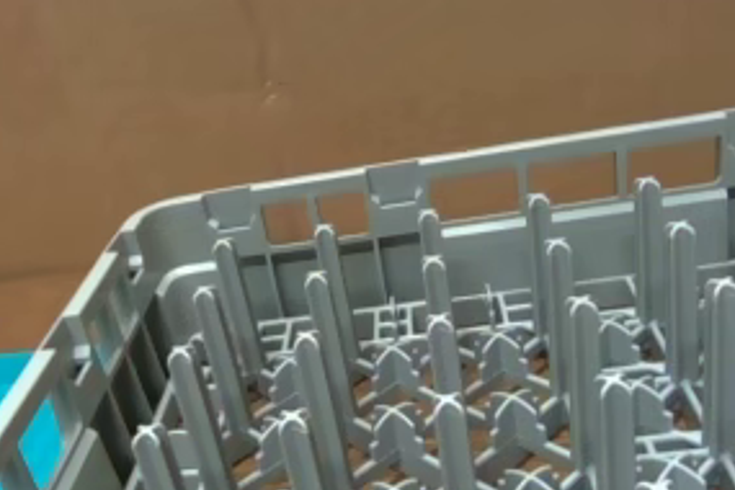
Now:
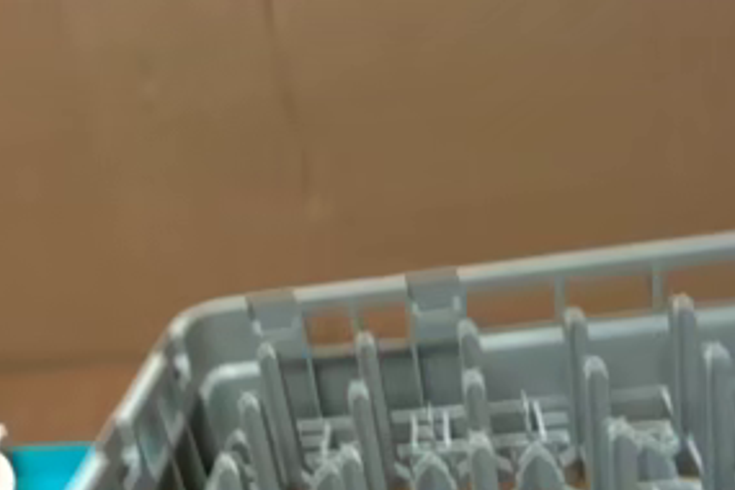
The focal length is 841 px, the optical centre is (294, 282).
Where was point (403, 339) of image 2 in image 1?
[364, 232]
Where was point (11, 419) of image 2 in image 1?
out of view
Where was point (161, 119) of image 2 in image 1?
[108, 12]
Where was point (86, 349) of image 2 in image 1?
[42, 258]
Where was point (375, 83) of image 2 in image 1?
out of view
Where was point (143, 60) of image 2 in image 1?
out of view
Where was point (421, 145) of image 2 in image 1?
[382, 34]
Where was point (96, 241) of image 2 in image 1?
[47, 144]
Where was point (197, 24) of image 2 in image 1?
out of view
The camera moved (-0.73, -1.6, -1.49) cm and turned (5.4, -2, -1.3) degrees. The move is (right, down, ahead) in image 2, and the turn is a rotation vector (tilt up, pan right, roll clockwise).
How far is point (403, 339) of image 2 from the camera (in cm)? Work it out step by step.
Same point in image 1: (364, 232)
Lens distortion: small
With the camera's turn undone = (364, 232) rotated by (-5.4, 2, 1.3) degrees = (394, 313)
Shift in y = 313 - 339 = -26 px
Pixels from centre = 313 - 282 = 31 px
Depth = (focal length * move down - pixels from centre * move ahead) / shift = (841 * (-1.6) - 31 * (-1.49)) / (-26) = (-1345.6 - (-46.19)) / (-26) = -1299.41 / (-26) = 50.0 cm
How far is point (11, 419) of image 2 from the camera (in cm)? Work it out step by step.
Same point in image 1: out of view, so can't triangulate
Depth ~ 65.4 cm
